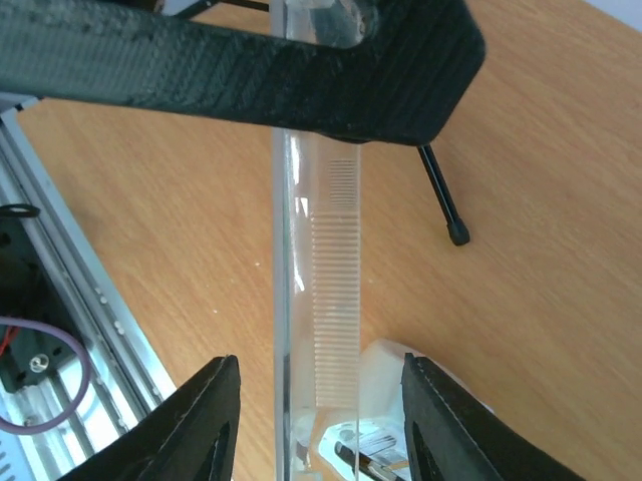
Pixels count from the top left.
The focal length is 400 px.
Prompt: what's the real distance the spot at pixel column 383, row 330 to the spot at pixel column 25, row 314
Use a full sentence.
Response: Between the spot at pixel column 383, row 330 and the spot at pixel column 25, row 314, the distance is 34.1 centimeters.

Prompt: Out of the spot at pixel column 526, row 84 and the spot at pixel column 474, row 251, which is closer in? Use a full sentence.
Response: In the comparison between the spot at pixel column 526, row 84 and the spot at pixel column 474, row 251, the closer to the camera is the spot at pixel column 474, row 251.

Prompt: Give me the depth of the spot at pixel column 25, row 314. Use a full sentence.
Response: Seen from the camera, the spot at pixel column 25, row 314 lies at a depth of 37.3 centimeters.

